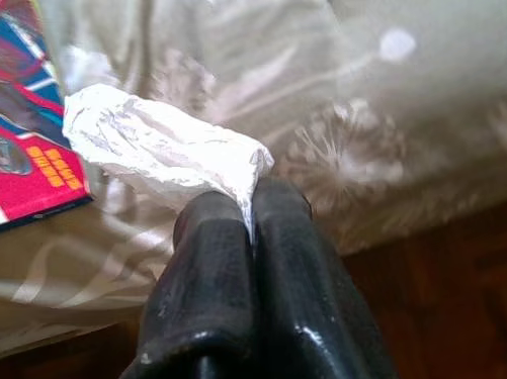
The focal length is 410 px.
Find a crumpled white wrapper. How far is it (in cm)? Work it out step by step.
Location: (161, 153)
Opposite edges: (146, 193), (179, 110)
Size in the image = √((179 - 146)² + (193 - 110)²) = 89 px
Actual size ≈ 2.4 cm
Depth = focal length · actual size / size in the image = 410 · 2.4 / 89 = 11.1 cm
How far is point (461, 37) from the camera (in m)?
0.26
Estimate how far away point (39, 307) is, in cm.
29.2
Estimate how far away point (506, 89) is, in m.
0.27
